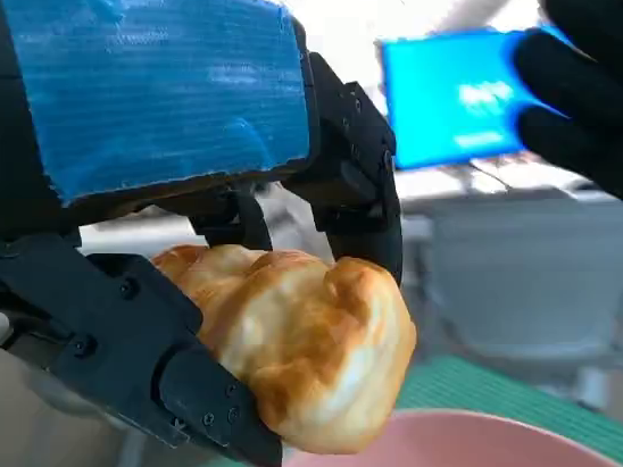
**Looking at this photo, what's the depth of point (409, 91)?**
118.8 centimeters

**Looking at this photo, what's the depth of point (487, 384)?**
46.8 centimeters

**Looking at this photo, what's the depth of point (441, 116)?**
121.6 centimeters

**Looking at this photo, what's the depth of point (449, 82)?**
120.4 centimeters

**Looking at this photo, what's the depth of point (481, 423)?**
26.0 centimeters

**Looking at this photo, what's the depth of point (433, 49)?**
118.3 centimeters

